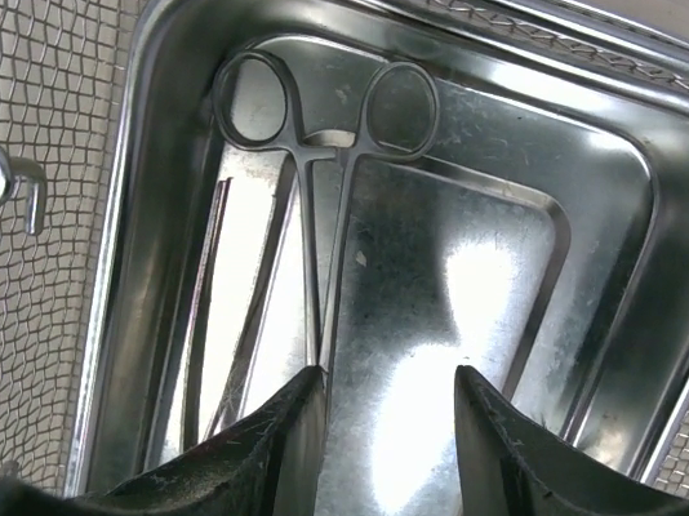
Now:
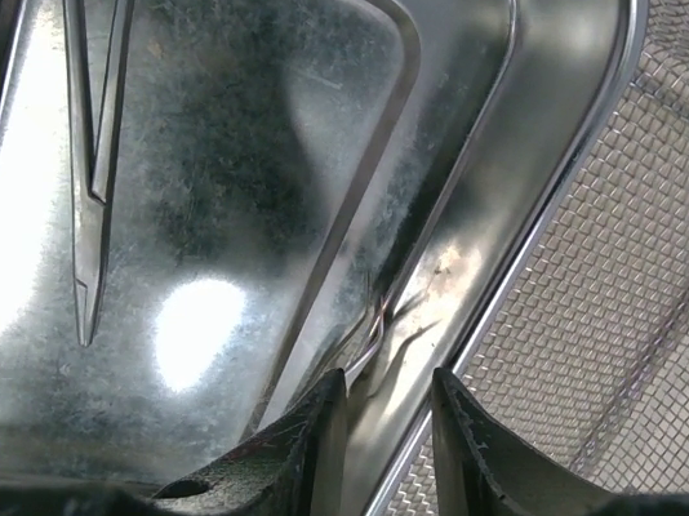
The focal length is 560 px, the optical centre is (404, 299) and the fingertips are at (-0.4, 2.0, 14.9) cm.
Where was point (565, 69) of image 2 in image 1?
out of view
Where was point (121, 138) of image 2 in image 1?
[339, 324]
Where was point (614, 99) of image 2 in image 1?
out of view
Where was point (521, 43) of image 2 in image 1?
[665, 208]
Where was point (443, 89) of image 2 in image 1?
[595, 253]
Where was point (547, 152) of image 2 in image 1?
out of view
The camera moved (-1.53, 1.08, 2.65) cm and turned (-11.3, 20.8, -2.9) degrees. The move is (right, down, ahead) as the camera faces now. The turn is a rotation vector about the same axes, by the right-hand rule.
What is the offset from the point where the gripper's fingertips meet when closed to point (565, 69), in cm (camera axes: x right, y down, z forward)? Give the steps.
Same point in image 1: out of view, so can't triangulate
Depth ≈ 14.0 cm
Right of the camera = (x - centre x) × depth / focal length = (565 - 404) × 14.0 / 560 = 4.0 cm
Down from the camera = (y - centre y) × depth / focal length = (69 - 299) × 14.0 / 560 = -5.8 cm
Offset = (right, down, depth) - fingertips = (4.0, -5.8, 14.0) - (-0.4, 2.0, 14.9) = (4.4, -7.8, -0.9) cm
Between the fingers? no
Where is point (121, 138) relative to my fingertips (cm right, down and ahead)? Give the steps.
Same point in image 1: (339, 324)
Lens distortion: small
Corrected for the turn = (339, 324) rotated by (11.3, -20.8, 2.9) degrees = (112, 198)
Shift in y = 198 - 138 = 60 px
Pixels from centre = 198 - 299 = -101 px
Depth = (focal length × move down - pixels from centre × move ahead) / shift = (560 × 1.08 - (-101) × 2.65) / 60 = (604.8 - (-267.65)) / 60 = 872.45 / 60 = 14.5 cm
Right of the camera = (x - centre x) × depth / focal length = (121 - 404) × 14.5 / 560 = -7.3 cm
Down from the camera = (y - centre y) × depth / focal length = (138 - 299) × 14.5 / 560 = -4.2 cm
Offset = (right, down, depth) - fingertips = (-7.3, -4.2, 14.5) - (-0.4, 2.0, 14.9) = (-6.9, -6.2, -0.4) cm
Between the fingers? no
